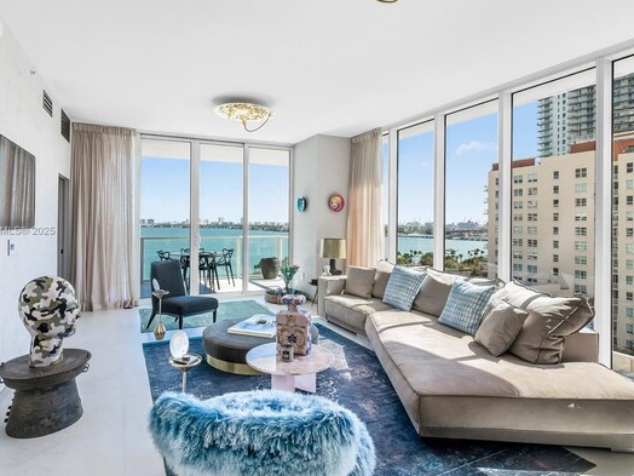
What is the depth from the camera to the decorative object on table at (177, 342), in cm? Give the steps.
Edge pixels: (179, 329), (179, 358)
Real size across the line of sight: about 14.3 cm
Apparent size = 358 - 329 = 29 px
Focal length: about 370 px
Depth = focal length * real size / apparent size = 370 * 14.3 / 29 = 182.4 cm
